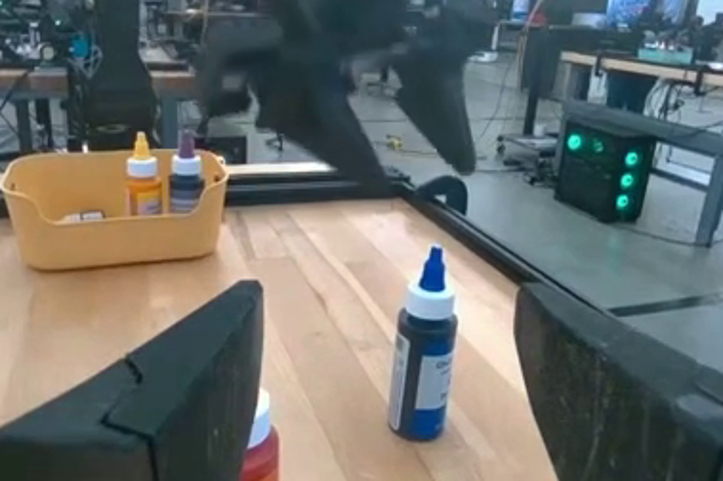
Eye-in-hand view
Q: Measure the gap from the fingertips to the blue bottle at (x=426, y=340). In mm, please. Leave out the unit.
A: 256
